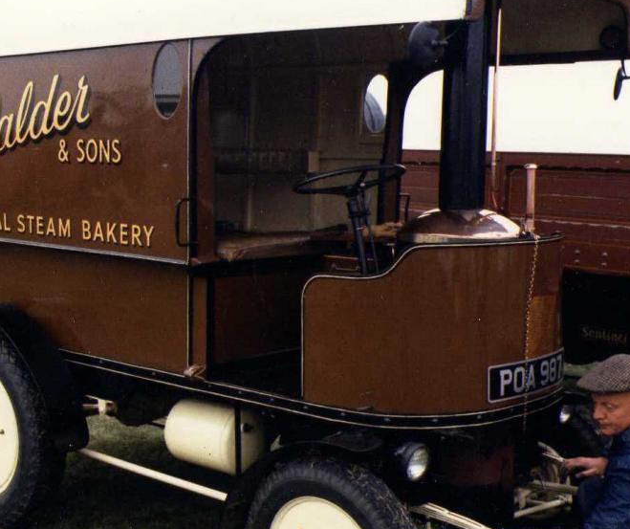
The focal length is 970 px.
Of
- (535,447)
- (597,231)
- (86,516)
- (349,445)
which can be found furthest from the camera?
(597,231)

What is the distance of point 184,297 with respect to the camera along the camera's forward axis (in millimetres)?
3879

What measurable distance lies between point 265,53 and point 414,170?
2.70m

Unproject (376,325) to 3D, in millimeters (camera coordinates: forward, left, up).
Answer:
(3253, -206, -206)

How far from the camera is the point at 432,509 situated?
3.41 m

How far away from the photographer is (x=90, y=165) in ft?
13.7

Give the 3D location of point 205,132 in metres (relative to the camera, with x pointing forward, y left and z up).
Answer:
(3.79, 0.42, 0.51)

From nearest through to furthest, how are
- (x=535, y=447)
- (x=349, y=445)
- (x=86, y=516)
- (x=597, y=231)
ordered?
1. (x=349, y=445)
2. (x=535, y=447)
3. (x=86, y=516)
4. (x=597, y=231)

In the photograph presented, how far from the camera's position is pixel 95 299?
428 centimetres

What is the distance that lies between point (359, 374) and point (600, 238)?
302 centimetres

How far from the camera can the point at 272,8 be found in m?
3.46

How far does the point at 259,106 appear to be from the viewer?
4761mm

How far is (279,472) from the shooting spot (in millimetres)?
3455

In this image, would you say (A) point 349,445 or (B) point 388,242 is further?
(B) point 388,242

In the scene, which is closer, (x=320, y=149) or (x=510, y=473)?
(x=510, y=473)

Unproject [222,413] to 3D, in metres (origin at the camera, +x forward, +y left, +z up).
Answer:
(3.96, 0.38, -0.61)

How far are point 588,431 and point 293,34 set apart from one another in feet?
7.00

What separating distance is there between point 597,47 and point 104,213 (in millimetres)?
2293

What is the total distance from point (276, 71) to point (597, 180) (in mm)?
2240

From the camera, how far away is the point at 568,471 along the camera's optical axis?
398 cm

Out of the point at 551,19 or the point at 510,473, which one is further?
the point at 551,19

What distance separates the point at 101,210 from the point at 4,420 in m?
1.17

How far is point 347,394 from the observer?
11.0 feet
